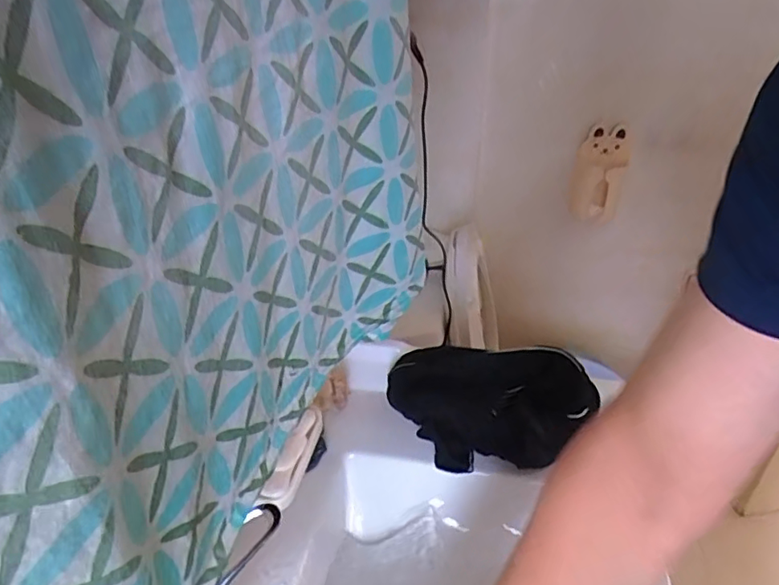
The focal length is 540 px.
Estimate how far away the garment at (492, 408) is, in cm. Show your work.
Endpoints: (386, 397), (599, 397)
Physical size ~ 27.0 cm
Size in pixels = 599 - 386 = 213 px
Depth = focal length * physical size / size in pixels = 540 * 27.0 / 213 = 68.5 cm
